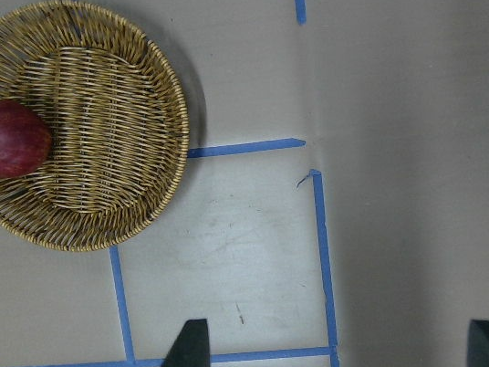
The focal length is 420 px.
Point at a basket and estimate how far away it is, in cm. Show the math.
Position in the image: (78, 64)
Edges: (94, 5), (94, 249)
Span in the image = 249 − 5 = 244 px
Physical span ≈ 24.0 cm
Depth = focal length × physical span / span in the image = 420 × 24.0 / 244 = 41.3 cm
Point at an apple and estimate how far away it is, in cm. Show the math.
Position in the image: (25, 135)
Edges: (26, 107), (26, 174)
Span in the image = 174 − 107 = 67 px
Physical span ≈ 6.7 cm
Depth = focal length × physical span / span in the image = 420 × 6.7 / 67 = 42.0 cm
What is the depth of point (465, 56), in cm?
43.0
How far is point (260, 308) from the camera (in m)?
0.47
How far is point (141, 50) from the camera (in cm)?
41.9
